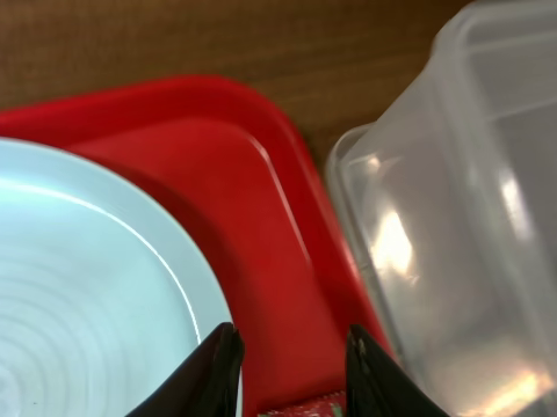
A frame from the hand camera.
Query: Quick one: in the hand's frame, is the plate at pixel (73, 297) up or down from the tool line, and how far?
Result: 22 mm down
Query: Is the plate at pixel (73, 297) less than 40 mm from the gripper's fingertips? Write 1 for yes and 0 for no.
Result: 0
